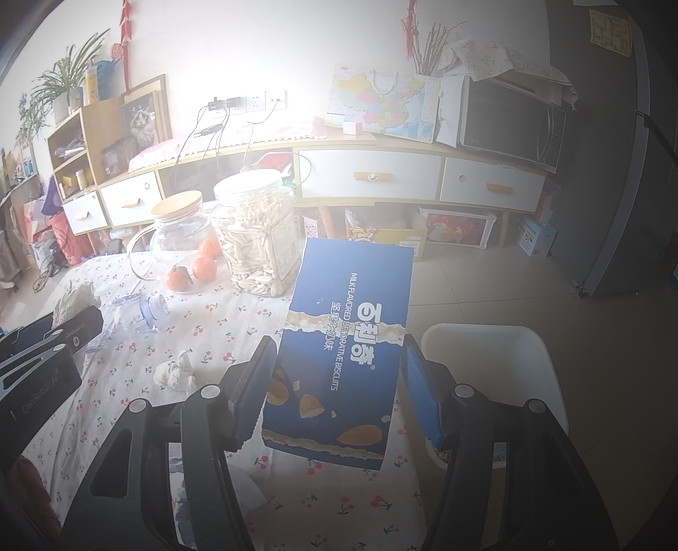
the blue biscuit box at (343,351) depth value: 11 cm.
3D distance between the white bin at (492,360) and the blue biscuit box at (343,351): 41 cm.
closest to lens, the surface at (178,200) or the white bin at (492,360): The surface at (178,200).
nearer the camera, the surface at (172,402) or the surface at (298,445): The surface at (298,445).
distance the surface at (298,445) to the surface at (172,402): 22 cm.
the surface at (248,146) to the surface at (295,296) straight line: 81 cm.
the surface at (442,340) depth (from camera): 38 cm.
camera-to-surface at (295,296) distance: 12 cm.
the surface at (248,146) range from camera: 75 cm.
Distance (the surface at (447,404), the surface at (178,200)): 40 cm.
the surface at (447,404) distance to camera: 7 cm.
